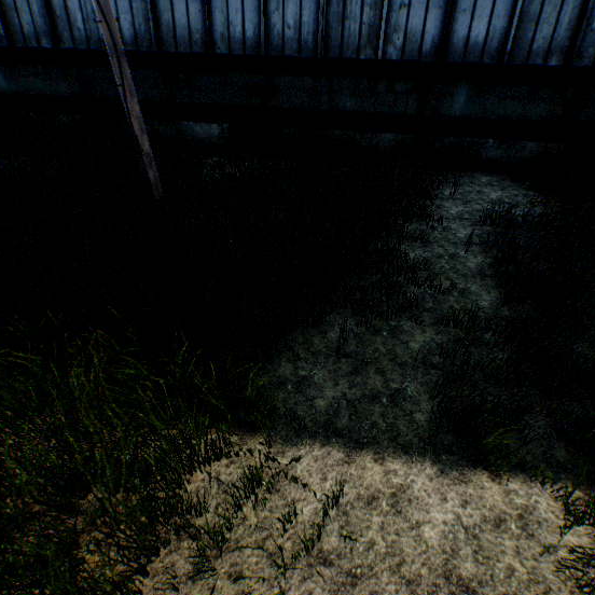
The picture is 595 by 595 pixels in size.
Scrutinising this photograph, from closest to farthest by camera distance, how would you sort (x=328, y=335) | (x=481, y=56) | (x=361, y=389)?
(x=361, y=389)
(x=328, y=335)
(x=481, y=56)

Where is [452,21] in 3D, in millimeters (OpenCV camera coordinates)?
(3580, -6330, 7987)

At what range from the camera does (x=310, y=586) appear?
2.32m

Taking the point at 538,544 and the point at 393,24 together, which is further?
the point at 393,24

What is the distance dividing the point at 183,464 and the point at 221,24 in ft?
33.6

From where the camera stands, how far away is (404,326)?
4351 millimetres

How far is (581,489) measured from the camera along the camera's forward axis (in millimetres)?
2736

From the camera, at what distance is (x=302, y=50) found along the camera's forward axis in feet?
29.0

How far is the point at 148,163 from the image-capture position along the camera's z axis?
6.04 metres

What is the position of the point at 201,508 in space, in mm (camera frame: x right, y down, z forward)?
(-738, 1636, 2650)

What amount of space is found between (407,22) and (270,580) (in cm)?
1058

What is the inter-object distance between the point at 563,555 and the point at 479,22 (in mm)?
10102

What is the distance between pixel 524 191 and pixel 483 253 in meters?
3.44

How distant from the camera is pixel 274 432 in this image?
10.6ft

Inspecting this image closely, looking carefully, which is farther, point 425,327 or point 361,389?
point 425,327

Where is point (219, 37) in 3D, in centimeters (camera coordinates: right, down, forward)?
(-194, -656, 910)

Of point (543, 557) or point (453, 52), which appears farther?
point (453, 52)

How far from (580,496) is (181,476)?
3.29m

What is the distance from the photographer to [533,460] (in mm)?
2942

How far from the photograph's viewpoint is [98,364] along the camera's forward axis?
3326 millimetres

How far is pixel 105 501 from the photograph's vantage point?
8.20ft

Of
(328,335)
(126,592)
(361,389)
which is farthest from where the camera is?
(328,335)

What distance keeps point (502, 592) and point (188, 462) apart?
250 centimetres
